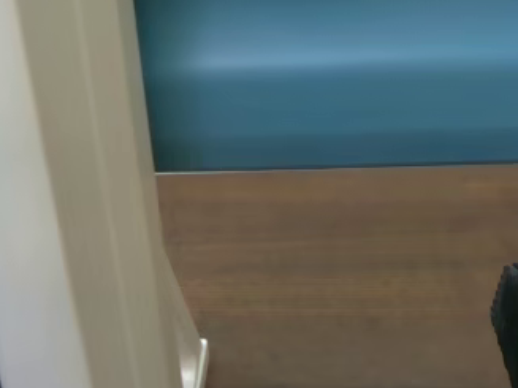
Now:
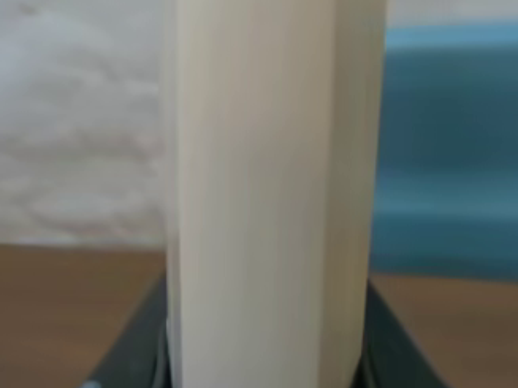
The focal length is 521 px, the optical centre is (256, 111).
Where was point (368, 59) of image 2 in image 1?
moved
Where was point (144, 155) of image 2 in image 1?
out of view
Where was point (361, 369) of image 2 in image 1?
on the gripper
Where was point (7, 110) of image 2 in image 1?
out of view
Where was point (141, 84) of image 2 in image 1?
out of view
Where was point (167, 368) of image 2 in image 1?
on the gripper
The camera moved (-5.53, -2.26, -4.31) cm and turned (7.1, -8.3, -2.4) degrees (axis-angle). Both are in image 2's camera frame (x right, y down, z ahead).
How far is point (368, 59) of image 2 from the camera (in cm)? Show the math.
Same point in image 1: it moved, so can't triangulate
Estimated depth ~ 6.0 cm
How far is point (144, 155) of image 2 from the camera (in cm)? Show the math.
Same point in image 1: out of view, so can't triangulate
Estimated depth ~ 49.8 cm
